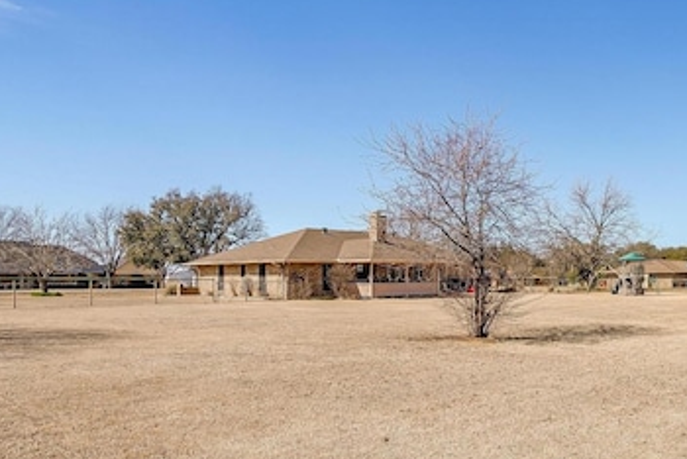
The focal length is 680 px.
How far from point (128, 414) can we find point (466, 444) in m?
3.94

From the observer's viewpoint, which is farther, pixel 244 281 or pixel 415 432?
pixel 244 281

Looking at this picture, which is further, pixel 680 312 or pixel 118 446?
pixel 680 312

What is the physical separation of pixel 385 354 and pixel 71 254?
6195 centimetres

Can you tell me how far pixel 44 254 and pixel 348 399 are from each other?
59876mm

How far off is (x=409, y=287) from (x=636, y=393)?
3364 centimetres

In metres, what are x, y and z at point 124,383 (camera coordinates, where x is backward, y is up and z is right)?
(-10.18, -2.23, -3.06)

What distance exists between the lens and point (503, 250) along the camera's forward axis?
1502cm

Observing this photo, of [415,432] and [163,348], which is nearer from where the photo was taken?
[415,432]

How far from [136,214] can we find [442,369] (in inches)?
2399

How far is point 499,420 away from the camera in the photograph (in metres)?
7.11

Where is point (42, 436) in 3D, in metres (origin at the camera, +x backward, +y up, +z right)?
(-6.99, -2.03, -2.86)

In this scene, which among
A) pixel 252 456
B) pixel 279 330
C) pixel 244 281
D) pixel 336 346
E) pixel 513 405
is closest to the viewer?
pixel 252 456

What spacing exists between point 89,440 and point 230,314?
20105mm

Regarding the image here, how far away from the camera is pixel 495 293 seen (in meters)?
15.9

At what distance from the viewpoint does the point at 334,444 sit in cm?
633

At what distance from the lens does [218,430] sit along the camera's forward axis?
7.06 metres

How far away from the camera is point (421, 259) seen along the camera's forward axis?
15070 mm

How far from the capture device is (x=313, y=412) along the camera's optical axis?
778cm

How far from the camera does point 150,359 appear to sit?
12882 millimetres

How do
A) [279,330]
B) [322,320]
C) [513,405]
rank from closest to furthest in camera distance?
[513,405]
[279,330]
[322,320]

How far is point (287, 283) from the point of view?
1623 inches

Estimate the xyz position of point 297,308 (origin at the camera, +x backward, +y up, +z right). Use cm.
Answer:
(-3062, -358, -194)
